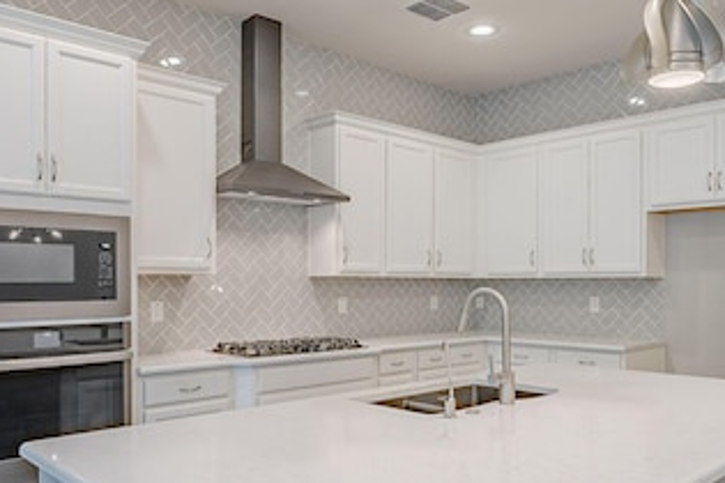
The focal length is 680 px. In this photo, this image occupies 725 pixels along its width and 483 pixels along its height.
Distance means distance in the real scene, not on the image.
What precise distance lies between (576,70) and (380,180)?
183cm

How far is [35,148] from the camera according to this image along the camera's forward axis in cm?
299

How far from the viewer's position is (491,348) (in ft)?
16.2

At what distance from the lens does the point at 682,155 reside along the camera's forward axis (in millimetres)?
4366

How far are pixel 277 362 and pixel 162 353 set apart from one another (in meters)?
0.70

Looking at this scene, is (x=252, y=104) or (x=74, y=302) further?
(x=252, y=104)

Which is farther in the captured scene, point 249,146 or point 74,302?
point 249,146

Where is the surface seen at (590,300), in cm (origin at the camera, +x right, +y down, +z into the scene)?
(174, 46, 515)

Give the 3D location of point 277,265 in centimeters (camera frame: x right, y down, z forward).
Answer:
(-56, 17, 452)

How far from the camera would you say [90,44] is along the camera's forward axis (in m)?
3.18

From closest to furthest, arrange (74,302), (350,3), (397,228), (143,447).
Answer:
(143,447) → (74,302) → (350,3) → (397,228)

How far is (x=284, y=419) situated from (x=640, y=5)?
3.38m

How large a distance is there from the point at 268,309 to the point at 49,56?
200 centimetres

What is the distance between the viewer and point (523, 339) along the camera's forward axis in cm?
492

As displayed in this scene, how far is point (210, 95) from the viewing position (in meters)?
3.89

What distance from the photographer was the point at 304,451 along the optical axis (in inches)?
63.4

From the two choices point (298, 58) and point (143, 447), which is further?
point (298, 58)

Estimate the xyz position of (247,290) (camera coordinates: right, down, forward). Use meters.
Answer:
(-0.73, 0.32, 4.33)

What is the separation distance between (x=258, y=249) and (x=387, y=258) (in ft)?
3.12

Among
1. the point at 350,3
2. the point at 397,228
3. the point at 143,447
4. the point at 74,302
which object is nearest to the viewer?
the point at 143,447

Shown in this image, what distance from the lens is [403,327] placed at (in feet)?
17.4

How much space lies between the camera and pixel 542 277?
16.8 feet

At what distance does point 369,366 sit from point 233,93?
1.90m
